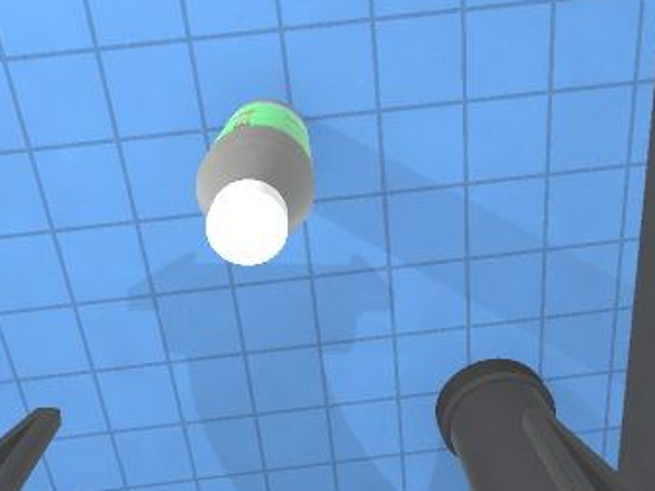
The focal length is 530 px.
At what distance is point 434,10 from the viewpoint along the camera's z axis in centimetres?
31.8

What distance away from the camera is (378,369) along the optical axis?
0.419 meters

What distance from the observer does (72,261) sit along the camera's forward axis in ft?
1.207

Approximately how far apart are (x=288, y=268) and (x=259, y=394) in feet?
0.361

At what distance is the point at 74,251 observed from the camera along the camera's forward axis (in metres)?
0.365

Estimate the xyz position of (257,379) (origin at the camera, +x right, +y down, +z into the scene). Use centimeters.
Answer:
(-5.4, 10.2, 41.5)

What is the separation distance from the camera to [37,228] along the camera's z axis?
357mm

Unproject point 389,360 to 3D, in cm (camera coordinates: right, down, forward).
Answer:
(4.7, 8.8, 41.6)

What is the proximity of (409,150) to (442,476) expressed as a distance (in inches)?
11.20

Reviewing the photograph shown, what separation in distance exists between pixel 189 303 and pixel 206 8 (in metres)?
0.202

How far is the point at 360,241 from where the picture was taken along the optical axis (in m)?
0.376

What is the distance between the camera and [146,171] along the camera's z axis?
1.137ft

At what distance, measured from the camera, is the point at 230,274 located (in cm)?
37.9
